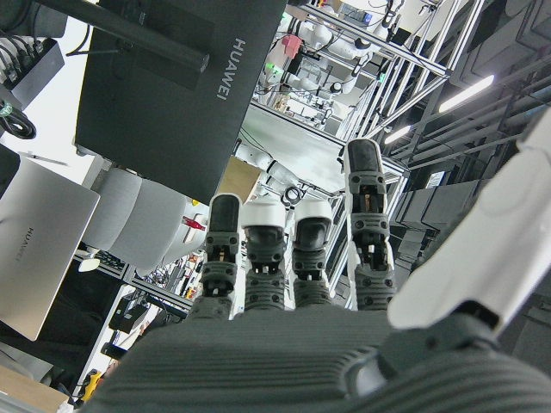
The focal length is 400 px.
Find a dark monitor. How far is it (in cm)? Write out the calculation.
Position in the image: (165, 120)
Edges: (91, 45), (248, 103)
Apparent span = √((248 − 91)² + (103 − 45)²) = 167 px
True span ≈ 30.6 cm
Distance = focal length × true span / apparent span = 400 × 30.6 / 167 = 73.3 cm
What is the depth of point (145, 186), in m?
2.05
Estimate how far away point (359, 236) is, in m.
0.18
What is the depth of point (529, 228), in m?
0.08
